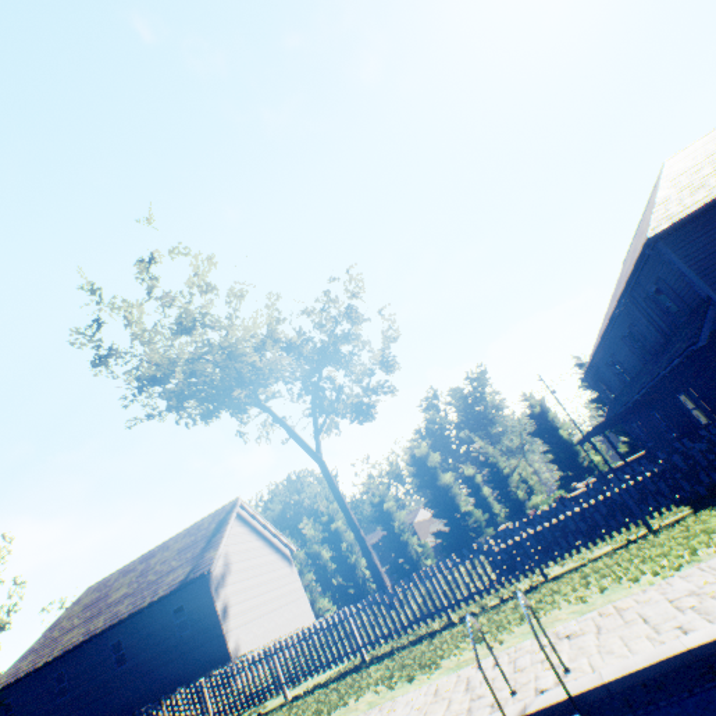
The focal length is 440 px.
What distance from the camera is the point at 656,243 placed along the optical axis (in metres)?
15.4

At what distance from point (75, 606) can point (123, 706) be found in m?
10.6

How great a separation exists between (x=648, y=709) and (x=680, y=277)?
14759mm

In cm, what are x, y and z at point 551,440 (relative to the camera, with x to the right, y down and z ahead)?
(1655, 720, 3940)

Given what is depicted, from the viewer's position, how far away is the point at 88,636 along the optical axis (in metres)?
26.7

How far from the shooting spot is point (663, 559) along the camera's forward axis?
7.88m

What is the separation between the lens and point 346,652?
39.9 ft

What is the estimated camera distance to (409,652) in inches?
402

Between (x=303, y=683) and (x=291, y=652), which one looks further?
(x=303, y=683)

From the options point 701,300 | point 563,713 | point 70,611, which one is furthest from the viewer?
point 70,611

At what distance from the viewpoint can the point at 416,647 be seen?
10301mm

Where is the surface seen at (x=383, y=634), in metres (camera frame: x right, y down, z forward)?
(0.64, 7.54, 12.00)

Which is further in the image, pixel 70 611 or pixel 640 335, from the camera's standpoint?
pixel 70 611

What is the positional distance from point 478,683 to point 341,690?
16.7 ft

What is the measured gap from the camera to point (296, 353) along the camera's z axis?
27624mm

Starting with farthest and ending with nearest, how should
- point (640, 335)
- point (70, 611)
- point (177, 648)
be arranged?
point (70, 611) > point (177, 648) > point (640, 335)

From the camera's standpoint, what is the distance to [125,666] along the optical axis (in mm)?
25421

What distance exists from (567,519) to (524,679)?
663 cm

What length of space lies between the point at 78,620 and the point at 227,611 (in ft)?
43.5

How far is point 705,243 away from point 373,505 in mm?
34077

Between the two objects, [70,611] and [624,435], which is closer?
[70,611]

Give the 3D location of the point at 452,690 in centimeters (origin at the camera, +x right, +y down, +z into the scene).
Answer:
(133, 478, 638)

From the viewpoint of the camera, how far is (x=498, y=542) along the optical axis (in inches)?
461
